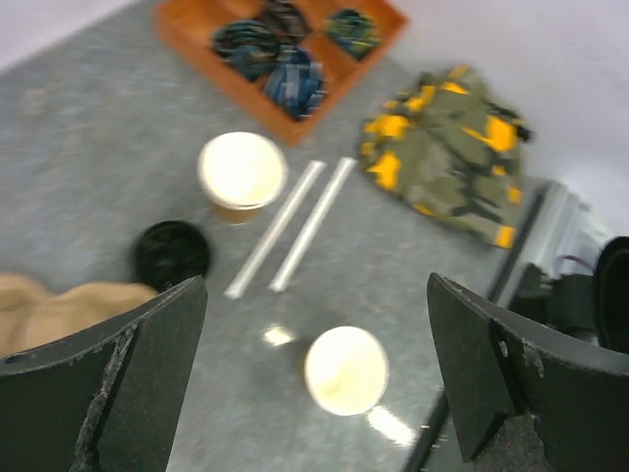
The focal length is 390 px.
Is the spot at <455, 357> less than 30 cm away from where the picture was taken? yes
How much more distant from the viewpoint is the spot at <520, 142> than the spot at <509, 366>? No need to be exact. 62 cm
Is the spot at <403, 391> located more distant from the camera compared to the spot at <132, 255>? yes
